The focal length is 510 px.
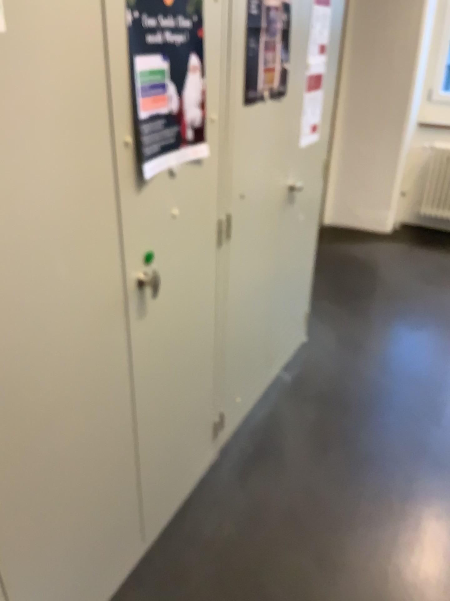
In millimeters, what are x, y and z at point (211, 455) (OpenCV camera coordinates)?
(-51, 627, 1994)

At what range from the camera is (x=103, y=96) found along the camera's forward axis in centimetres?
100

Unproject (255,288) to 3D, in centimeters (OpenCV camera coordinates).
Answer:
(12, -2, 197)

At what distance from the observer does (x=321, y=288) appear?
11.1 feet

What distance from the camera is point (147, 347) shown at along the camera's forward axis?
55.9 inches

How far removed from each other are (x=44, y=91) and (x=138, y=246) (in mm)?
417

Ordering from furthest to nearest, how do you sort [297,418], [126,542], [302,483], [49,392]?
[297,418] > [302,483] > [126,542] > [49,392]

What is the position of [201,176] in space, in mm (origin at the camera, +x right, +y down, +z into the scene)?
(-62, -326, 1423)

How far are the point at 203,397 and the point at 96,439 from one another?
61cm

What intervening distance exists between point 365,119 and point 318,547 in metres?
3.39

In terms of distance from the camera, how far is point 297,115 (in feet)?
6.50

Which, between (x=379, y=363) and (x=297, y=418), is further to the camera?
(x=379, y=363)

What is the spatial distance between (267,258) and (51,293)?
1.14 meters

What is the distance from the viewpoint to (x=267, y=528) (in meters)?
1.74

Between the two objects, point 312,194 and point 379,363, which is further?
point 379,363

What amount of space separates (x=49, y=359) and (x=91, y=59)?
23.0 inches

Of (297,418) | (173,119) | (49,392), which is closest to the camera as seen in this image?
(49,392)

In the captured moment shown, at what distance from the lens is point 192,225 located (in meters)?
1.44

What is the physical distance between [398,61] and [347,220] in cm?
130

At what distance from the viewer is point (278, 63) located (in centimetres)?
166

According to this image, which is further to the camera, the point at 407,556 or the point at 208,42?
the point at 407,556

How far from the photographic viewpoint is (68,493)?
120 cm

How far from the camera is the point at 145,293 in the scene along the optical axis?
1305 mm
